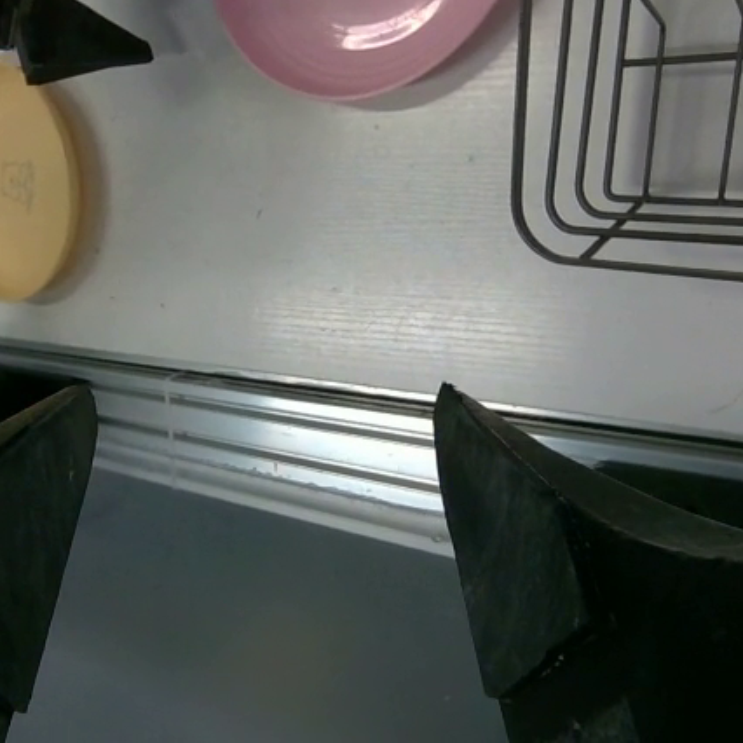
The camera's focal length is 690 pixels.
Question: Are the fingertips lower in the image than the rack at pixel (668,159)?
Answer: Yes.

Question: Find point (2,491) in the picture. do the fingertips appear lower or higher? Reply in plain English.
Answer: In the picture, the fingertips appear higher than point (2,491).

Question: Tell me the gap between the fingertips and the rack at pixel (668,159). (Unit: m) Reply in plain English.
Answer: Approximately 0.273 metres.

